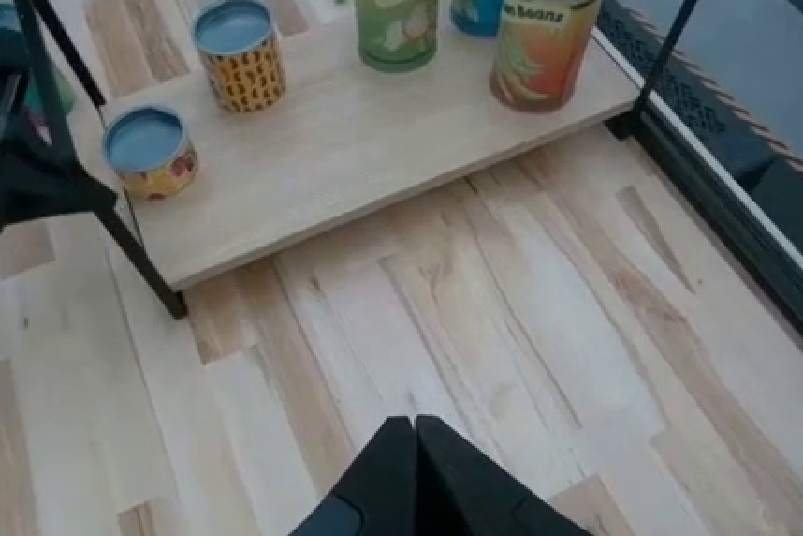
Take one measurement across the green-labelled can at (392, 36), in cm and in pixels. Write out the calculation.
Actual span ≈ 6.1 cm
Edges: (358, 36), (435, 36)
Span in the image = 435 - 358 = 77 px
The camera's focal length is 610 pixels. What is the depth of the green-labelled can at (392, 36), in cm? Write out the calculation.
Distance from the camera = focal length * actual span / span in the image = 610 * 6.1 / 77 = 48.3 cm
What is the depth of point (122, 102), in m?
0.513
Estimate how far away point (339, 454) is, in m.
0.420
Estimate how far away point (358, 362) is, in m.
0.447
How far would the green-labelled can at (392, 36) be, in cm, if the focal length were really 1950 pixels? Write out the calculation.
Distance from the camera = focal length * actual span / span in the image = 1950 * 6.1 / 77 = 154.5 cm
